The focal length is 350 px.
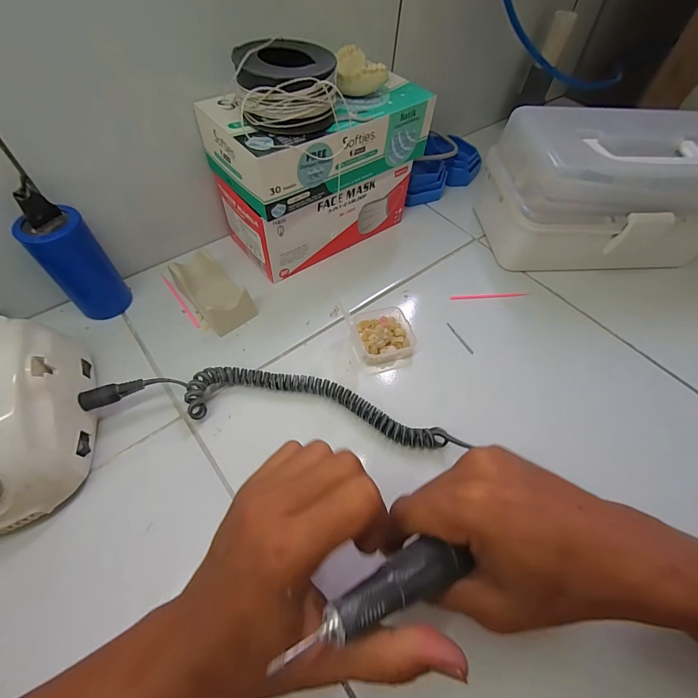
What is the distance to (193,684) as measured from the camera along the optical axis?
16.2cm

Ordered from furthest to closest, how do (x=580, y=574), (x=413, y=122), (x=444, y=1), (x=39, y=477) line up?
1. (x=444, y=1)
2. (x=413, y=122)
3. (x=39, y=477)
4. (x=580, y=574)

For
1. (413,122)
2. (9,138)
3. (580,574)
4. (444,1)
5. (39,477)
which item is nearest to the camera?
(580,574)

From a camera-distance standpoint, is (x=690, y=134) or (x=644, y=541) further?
(x=690, y=134)

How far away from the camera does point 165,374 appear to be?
33.0 cm

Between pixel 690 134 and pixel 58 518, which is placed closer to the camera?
pixel 58 518

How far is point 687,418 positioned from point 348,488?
0.363m

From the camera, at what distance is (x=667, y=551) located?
0.610 ft

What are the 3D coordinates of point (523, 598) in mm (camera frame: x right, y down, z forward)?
(86, 124, 175)

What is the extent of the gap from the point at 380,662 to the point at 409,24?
0.684m

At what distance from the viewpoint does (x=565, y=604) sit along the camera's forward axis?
17.3cm

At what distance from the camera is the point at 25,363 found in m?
0.248

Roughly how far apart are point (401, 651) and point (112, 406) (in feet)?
0.938

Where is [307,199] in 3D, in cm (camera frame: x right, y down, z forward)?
(-4.0, -14.3, 33.9)

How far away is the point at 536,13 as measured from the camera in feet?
1.702

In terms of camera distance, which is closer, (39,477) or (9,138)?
(39,477)

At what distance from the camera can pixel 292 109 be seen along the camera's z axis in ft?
0.928

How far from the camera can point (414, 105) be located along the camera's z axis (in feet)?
1.122

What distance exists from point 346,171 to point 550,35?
1.465ft

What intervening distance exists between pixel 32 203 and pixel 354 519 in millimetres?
333

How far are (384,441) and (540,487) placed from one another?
0.135 metres

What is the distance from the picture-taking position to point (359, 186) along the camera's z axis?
37.7 centimetres

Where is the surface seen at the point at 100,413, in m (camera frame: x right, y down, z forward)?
(-0.210, 0.055, 0.297)
